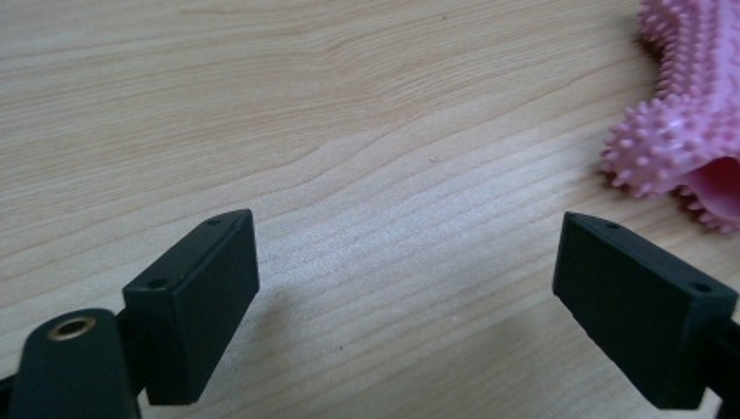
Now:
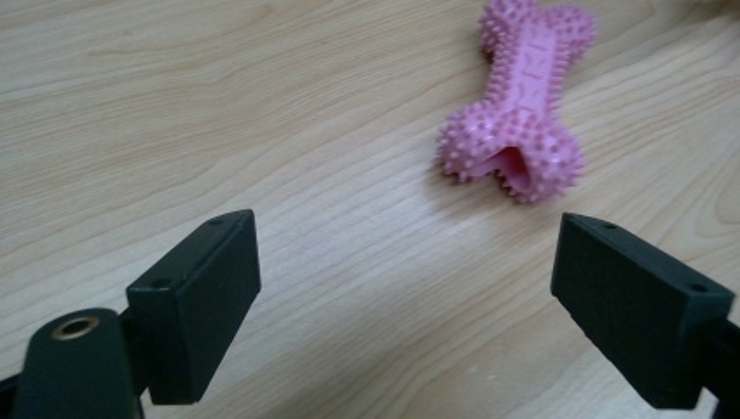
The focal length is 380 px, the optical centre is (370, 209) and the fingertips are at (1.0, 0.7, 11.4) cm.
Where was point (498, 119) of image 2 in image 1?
[709, 119]
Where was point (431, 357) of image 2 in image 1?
out of view
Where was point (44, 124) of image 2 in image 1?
[129, 85]
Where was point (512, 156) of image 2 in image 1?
[715, 169]
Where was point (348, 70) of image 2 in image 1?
[475, 51]
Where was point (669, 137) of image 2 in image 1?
out of view
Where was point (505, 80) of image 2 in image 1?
[706, 70]
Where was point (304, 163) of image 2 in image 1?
[428, 155]
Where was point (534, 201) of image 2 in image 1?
[732, 232]
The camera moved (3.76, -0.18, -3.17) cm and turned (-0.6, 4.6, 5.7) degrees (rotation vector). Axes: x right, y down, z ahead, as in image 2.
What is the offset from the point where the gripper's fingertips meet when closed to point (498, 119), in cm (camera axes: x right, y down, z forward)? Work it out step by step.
Same point in image 1: (709, 119)
Lens distortion: small
With the camera's turn undone = (709, 119) rotated by (0.6, -4.6, -5.7) degrees = (649, 91)
Disparity in x = 649 - 498 = 151 px
Pixels from centre = 649 - 370 = 279 px
Depth = (focal length * move right - pixels from centre * move ahead) / disparity = (380 * 3.76 - 279 * (-3.17)) / 151 = (1428.8 - (-884.43)) / 151 = 2313.23 / 151 = 15.3 cm
Right of the camera = (x - centre x) * depth / focal length = (498 - 370) * 15.3 / 380 = 5.2 cm
Down from the camera = (y - centre y) * depth / focal length = (119 - 209) * 15.3 / 380 = -3.6 cm
From the fingertips = (right, down, depth) - fingertips = (5.2, -3.6, 15.3) - (1.0, 0.7, 11.4) = (4.2, -4.3, 3.9) cm
If I closed now, would that point be between the fingertips? no
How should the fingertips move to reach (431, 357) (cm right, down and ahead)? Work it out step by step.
Same point in image 1: out of view, so can't triangulate
Estimated depth: about 13.4 cm
Right of the camera = (x - centre x) * depth / focal length = (431 - 370) * 13.4 / 380 = 2.2 cm
Down from the camera = (y - centre y) * depth / focal length = (357 - 209) * 13.4 / 380 = 5.2 cm
From the fingertips = (right, down, depth) - fingertips = (2.2, 5.2, 13.4) - (1.0, 0.7, 11.4) = (1.2, 4.5, 2.0) cm
If I closed now, would that point be between the fingertips? no
